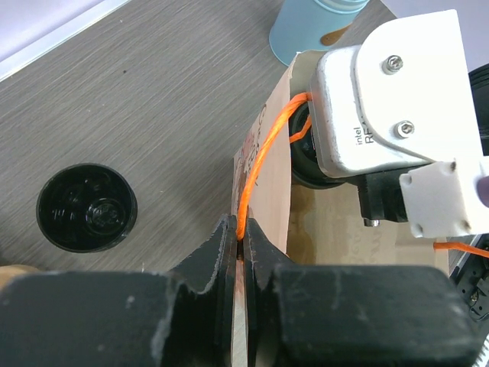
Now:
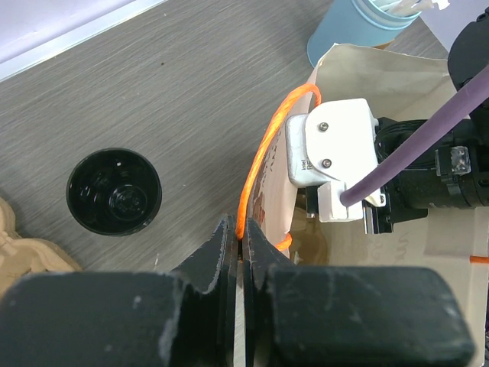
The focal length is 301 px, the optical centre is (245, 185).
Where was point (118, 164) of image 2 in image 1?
[86, 180]
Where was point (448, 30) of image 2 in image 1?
[405, 7]
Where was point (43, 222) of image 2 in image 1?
[21, 246]
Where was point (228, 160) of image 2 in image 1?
[202, 161]
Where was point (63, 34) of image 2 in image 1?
[17, 52]
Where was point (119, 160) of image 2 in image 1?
[89, 176]
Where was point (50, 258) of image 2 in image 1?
hidden
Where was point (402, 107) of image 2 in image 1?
hidden
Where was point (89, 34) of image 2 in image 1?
[45, 49]
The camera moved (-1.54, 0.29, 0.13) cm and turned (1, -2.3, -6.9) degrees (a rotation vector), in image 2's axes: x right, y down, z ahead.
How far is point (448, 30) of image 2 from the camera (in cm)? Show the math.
Match in image 1: (405, 7)
Lens distortion: small
Corrected for the turn = (405, 7) rotated by (-1, 2.3, 6.9) degrees = (440, 31)
Parallax in x = 440 - 448 = -8 px, too small to triangulate
Depth ≈ 60.2 cm
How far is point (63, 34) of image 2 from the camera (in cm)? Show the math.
Match in image 1: (17, 52)
Lens distortion: small
Corrected for the turn = (17, 52) rotated by (-1, 2.3, 6.9) degrees = (54, 37)
Parallax in x = 54 - 63 = -9 px, too small to triangulate
Depth ≈ 45.2 cm
